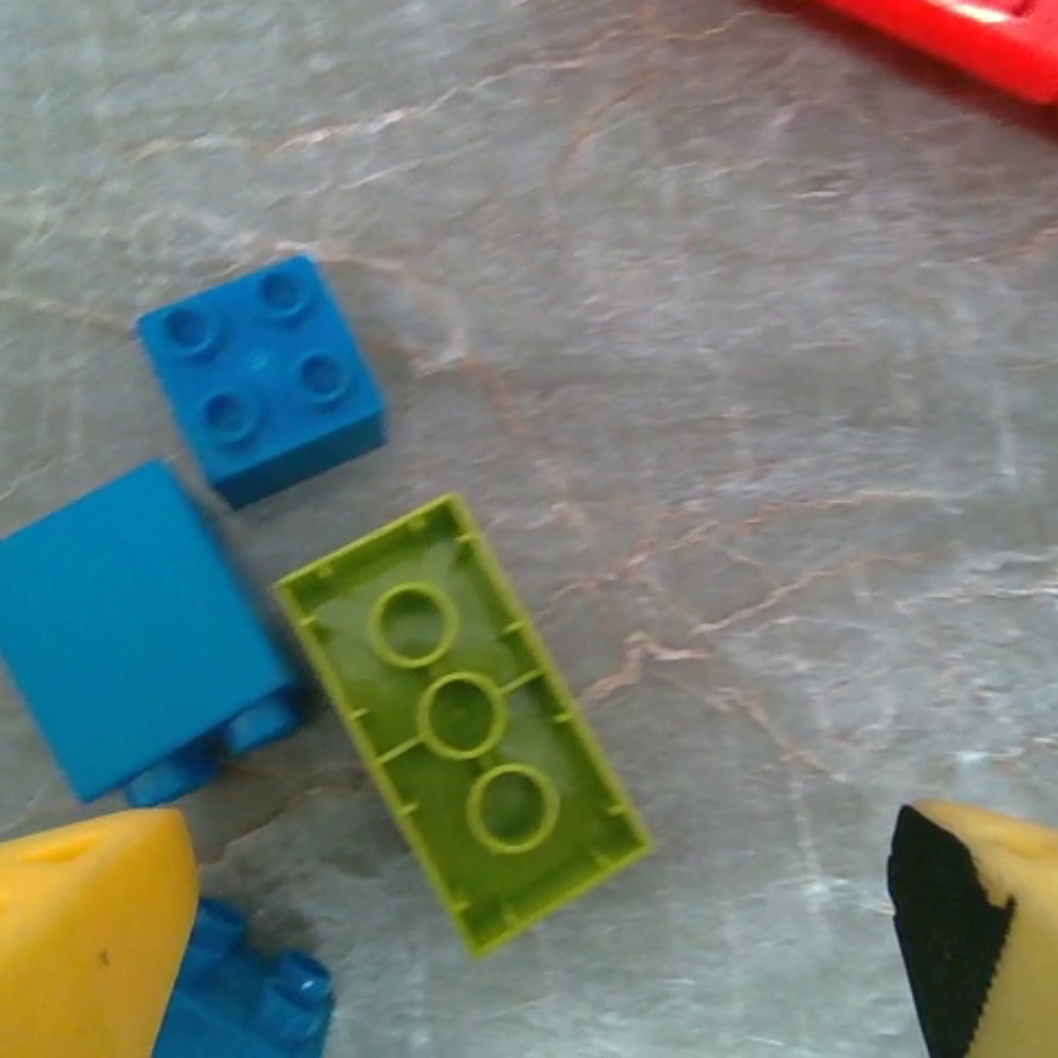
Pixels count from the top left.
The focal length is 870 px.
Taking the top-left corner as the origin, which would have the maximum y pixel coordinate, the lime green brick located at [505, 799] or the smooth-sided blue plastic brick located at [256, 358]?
The lime green brick
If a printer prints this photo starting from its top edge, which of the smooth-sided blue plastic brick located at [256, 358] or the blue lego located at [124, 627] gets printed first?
The smooth-sided blue plastic brick
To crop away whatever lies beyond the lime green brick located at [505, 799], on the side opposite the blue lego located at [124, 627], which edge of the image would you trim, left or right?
Right
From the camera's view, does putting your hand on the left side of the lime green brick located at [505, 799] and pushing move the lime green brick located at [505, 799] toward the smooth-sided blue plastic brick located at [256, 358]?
No
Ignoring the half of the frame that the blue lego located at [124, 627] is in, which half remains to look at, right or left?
Right
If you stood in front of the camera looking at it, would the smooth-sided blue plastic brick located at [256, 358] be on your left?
No
